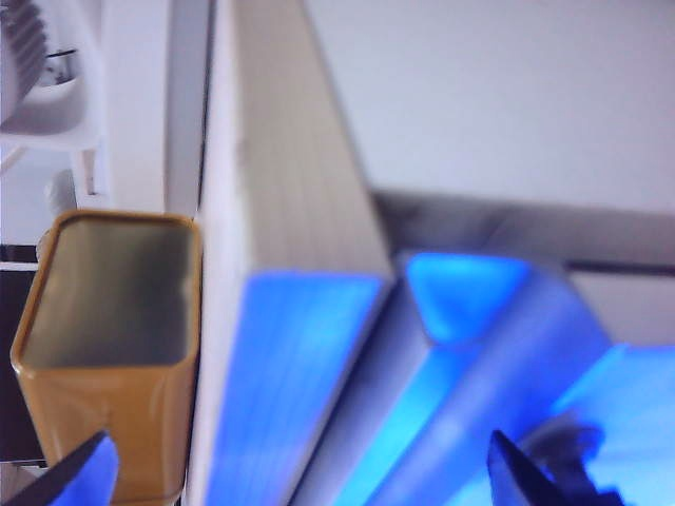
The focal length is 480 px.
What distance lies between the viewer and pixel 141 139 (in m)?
0.254

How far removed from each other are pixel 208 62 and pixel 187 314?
134mm

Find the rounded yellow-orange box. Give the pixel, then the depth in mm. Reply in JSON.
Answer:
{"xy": [111, 349], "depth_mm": 172}

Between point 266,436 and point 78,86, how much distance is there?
12.36 inches

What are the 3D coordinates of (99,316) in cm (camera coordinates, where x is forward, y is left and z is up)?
(17.9, 9.1, -2.4)

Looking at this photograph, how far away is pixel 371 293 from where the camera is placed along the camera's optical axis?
8.0cm

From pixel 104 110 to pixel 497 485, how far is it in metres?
0.243

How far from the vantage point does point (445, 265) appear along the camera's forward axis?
0.282 feet

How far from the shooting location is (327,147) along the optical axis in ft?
0.329

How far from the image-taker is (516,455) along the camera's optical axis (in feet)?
0.274

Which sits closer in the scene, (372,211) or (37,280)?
(372,211)

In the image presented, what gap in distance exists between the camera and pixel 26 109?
37.3 cm

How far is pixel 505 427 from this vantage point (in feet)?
0.348

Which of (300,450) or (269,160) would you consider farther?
(300,450)

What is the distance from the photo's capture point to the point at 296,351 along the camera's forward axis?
0.282ft

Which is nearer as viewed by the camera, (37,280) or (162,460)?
(37,280)

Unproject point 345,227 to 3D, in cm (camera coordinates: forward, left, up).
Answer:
(8.3, 0.0, 0.4)
